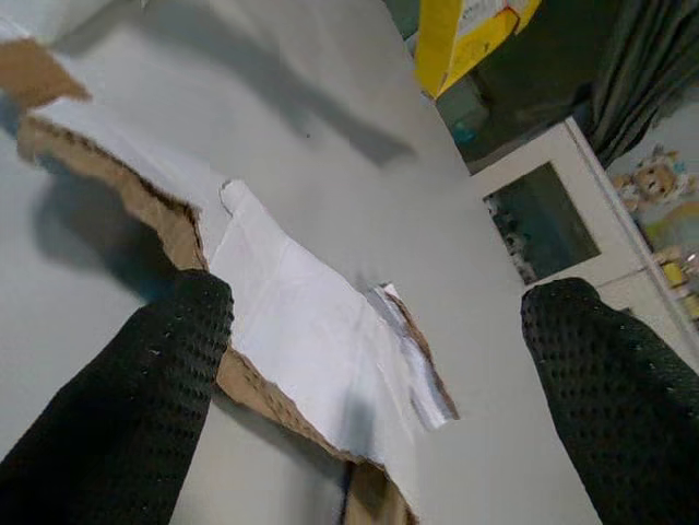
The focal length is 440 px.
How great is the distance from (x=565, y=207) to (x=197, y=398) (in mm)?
1065

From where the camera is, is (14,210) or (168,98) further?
(168,98)

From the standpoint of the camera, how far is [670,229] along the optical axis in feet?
3.609

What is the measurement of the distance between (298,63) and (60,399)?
0.352 m

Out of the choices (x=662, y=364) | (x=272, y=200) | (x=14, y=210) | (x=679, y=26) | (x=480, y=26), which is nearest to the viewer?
(x=662, y=364)

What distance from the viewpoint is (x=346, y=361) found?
220 millimetres

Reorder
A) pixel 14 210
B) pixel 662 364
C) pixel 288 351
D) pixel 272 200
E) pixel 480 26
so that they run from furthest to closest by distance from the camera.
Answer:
pixel 480 26 > pixel 272 200 > pixel 288 351 > pixel 14 210 > pixel 662 364

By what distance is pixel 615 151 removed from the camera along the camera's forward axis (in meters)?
1.202

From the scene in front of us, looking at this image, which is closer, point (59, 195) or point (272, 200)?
point (59, 195)

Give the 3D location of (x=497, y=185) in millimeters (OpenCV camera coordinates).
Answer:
(353, -174, 1055)

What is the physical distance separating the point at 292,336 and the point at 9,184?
4.65 inches

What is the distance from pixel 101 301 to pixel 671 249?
1298 mm

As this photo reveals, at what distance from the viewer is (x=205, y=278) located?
92 millimetres

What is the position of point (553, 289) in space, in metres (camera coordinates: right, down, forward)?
(0.042, 0.007, 0.092)

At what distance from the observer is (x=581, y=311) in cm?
8.2

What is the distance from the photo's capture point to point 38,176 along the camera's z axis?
0.143 meters

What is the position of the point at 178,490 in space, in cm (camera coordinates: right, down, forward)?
(-2.9, 3.9, 7.3)

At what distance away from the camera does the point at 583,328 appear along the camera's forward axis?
0.261 ft

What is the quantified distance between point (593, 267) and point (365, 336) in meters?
0.888

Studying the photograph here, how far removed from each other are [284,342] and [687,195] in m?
1.245

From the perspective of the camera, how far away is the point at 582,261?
0.976 m

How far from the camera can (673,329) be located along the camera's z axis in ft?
2.945

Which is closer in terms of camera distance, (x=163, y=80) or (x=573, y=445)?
(x=573, y=445)
